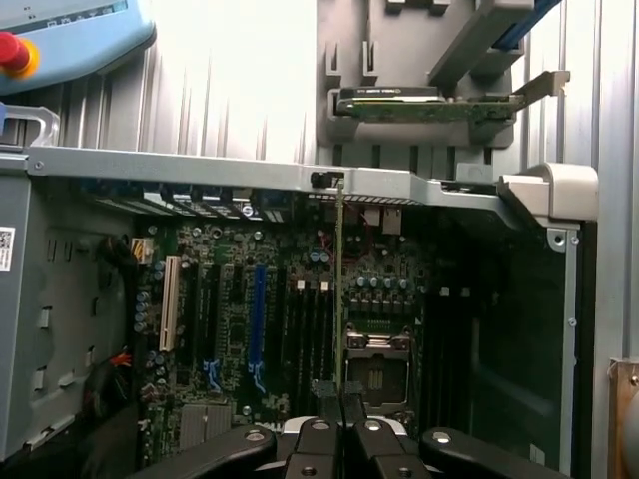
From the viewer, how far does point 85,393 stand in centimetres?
29.7

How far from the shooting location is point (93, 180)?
0.260m

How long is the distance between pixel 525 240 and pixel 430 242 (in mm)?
107

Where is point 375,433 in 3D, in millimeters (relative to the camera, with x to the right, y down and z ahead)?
(14, 46, 95)

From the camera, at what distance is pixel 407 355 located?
372 mm

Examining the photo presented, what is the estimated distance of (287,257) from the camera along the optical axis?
0.378m

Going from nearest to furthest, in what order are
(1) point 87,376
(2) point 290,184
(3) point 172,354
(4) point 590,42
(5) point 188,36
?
(2) point 290,184 → (1) point 87,376 → (3) point 172,354 → (5) point 188,36 → (4) point 590,42

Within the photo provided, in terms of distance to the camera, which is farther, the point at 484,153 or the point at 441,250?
the point at 484,153

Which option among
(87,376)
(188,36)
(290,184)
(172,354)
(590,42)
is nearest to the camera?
(290,184)

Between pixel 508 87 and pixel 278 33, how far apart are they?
25.0cm

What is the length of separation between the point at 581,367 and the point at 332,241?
0.716 feet

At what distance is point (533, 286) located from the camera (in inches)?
11.10

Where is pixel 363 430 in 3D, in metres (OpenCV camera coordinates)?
(0.011, 0.046, 0.097)

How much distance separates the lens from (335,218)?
0.371 m

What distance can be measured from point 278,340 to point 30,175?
0.235 metres

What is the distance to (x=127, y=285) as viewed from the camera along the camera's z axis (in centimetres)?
35.8

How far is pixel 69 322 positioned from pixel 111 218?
0.093m

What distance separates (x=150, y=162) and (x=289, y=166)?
8.0cm

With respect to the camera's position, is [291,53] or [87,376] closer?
[87,376]

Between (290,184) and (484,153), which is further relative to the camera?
(484,153)

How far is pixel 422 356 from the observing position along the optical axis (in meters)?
0.378

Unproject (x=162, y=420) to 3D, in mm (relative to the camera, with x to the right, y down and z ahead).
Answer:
(-146, 165, 364)

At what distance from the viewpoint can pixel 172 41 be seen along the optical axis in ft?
1.316
